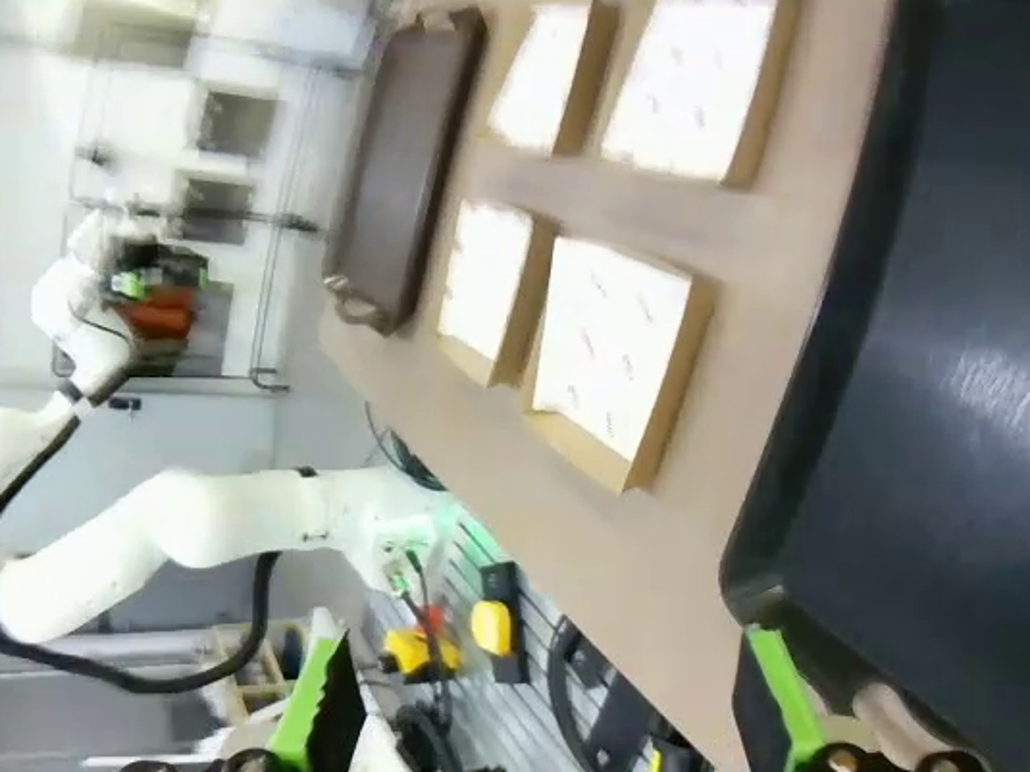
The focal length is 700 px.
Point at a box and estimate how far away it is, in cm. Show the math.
Pixel: (617, 347)
Edge pixels: (574, 465), (639, 259)
Size in pixels = sqrt((639 - 574)^2 + (465 - 259)^2) = 216 px
Actual size: about 14.8 cm
Depth = focal length * actual size / size in pixels = 700 * 14.8 / 216 = 48.0 cm
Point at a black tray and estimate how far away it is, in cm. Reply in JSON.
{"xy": [946, 505], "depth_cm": 28.6}
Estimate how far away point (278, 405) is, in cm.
414.5
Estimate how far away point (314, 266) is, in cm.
392.9
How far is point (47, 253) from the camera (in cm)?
319.1
